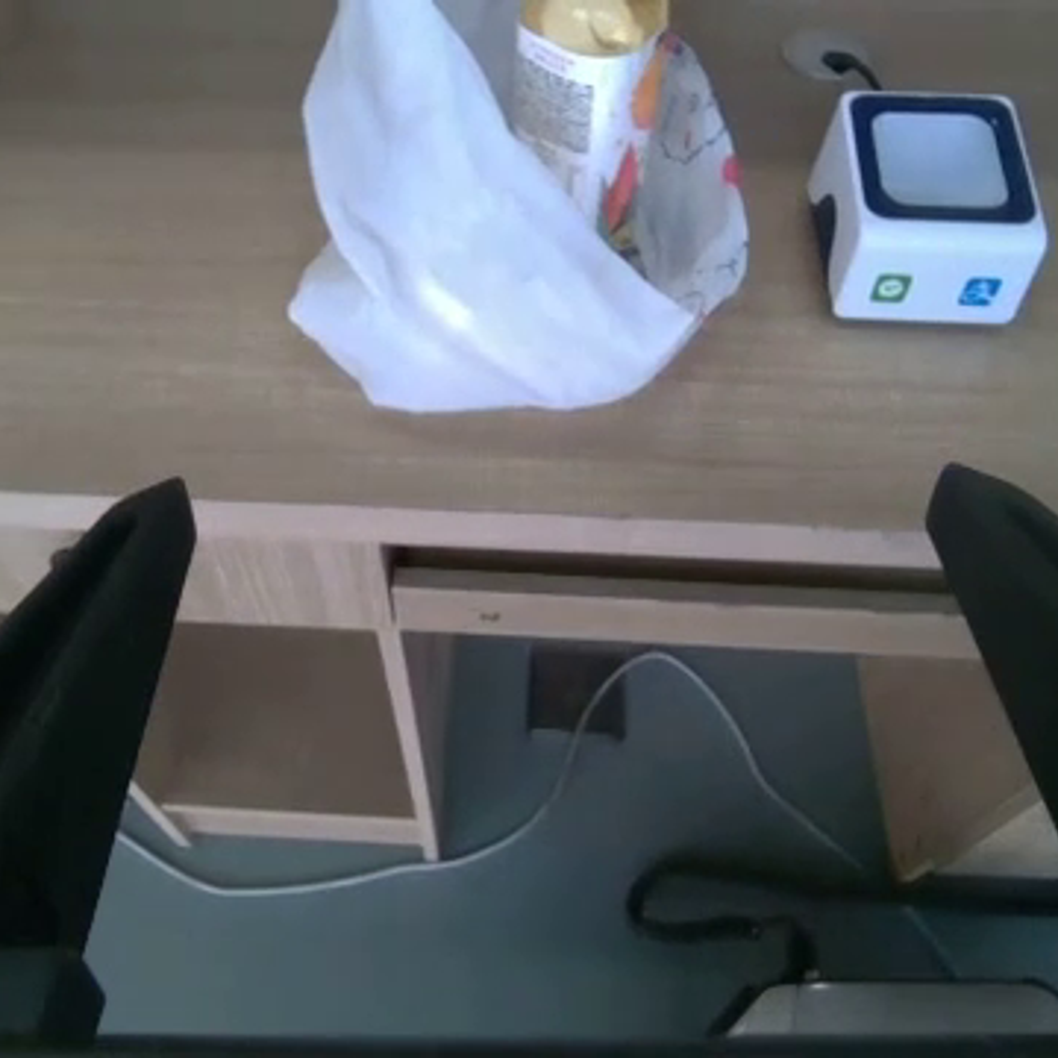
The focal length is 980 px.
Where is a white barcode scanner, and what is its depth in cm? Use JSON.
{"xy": [921, 186], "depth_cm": 47.3}
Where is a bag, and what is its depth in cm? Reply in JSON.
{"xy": [471, 298], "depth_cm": 42.4}
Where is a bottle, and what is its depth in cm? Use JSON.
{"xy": [589, 72], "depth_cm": 43.2}
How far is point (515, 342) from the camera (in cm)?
42.6
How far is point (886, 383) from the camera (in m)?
0.479
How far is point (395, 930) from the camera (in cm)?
100.6
